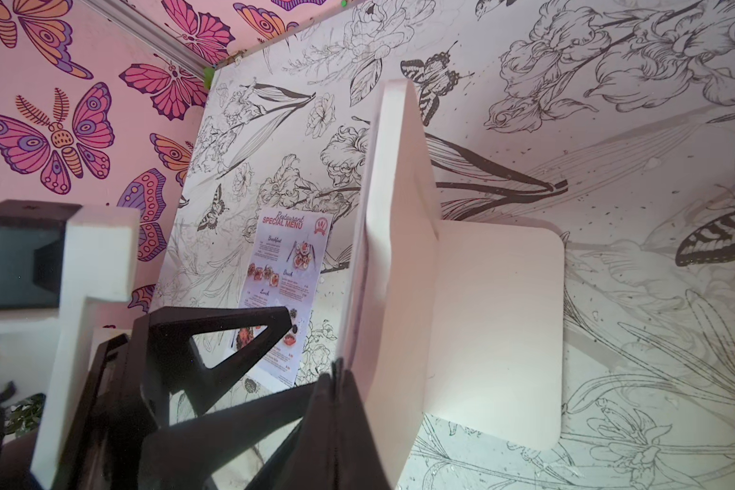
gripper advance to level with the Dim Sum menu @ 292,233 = 312 mm
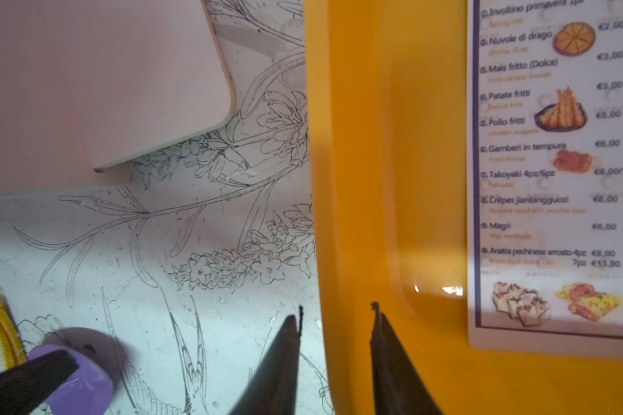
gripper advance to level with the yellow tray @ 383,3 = 101 mm
